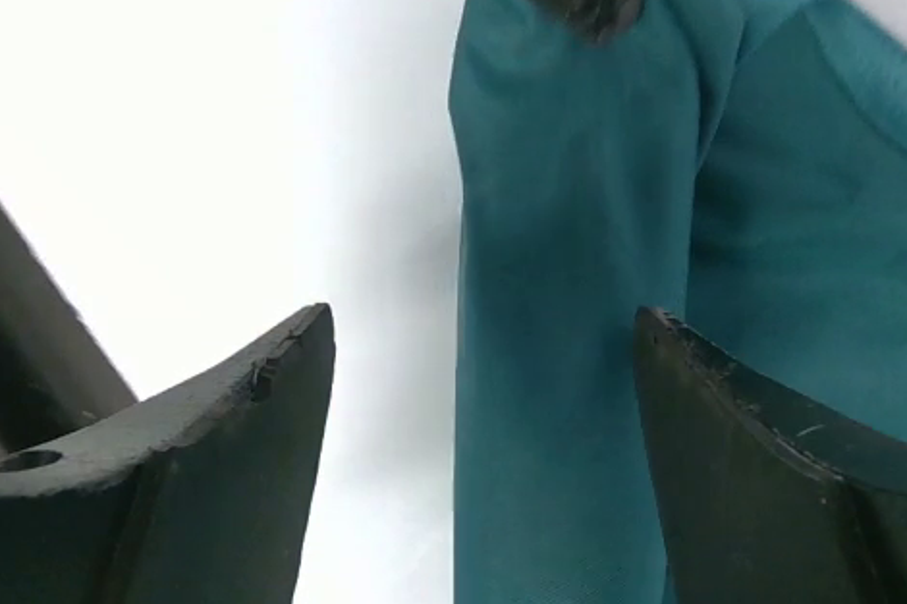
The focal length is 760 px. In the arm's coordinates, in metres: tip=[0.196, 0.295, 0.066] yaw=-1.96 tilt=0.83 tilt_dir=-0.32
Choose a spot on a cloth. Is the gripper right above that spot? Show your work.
Cloth: at (745, 166)
Going straight down, the gripper lands at: (484, 300)
Offset right in the picture ≈ 0.065 m
Offset up in the picture ≈ 0.030 m
Picture right, in the arm's axes = (cos(yaw), sin(yaw)) = (cos(-1.96), sin(-1.96)) = (-0.379, -0.925)
Picture up, in the arm's axes = (-sin(yaw), cos(yaw)) = (0.925, -0.379)
Move = offset right × picture right + offset up × picture up = 0.065 × (-0.379, -0.925) + 0.030 × (0.925, -0.379) = (0.003, -0.071) m
New position = tip + move = (0.196, 0.295) + (0.003, -0.071) = (0.199, 0.224) m
Length of the move = √(0.003² + (-0.071)²) = 0.071 m
Lined up (within 0.02 m)? 0.071 ≥ 0.02, so no
